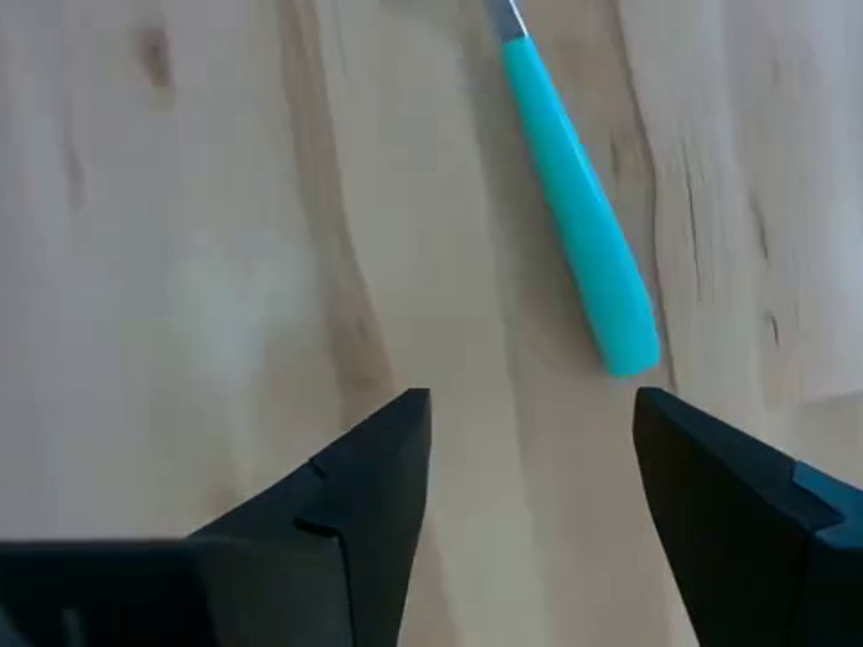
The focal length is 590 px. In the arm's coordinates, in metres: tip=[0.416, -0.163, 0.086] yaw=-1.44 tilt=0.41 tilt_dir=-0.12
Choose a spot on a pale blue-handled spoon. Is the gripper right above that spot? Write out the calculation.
Pale blue-handled spoon: pixel (599, 259)
Going straight down, the gripper lands at: (497, 391)
Error right in the picture ~ 0.030 m
Error up in the picture ~ 0.041 m
Picture right, in the arm's axes = (cos(yaw), sin(yaw)) = (cos(-1.44), sin(-1.44)) = (0.130, -0.991)
Picture up, in the arm's axes = (-sin(yaw), cos(yaw)) = (0.991, 0.130)
Move = error right * picture right + error up * picture up = 0.030 * (0.130, -0.991) + 0.041 * (0.991, 0.130) = (0.045, -0.024) m
Goal = tip + move = (0.416, -0.163) + (0.045, -0.024) = (0.461, -0.187) m
Length of the move = sqrt(0.045**2 + (-0.024)**2) = 0.051 m
Lined up (within 0.02 m)? 0.051 >= 0.02, so no
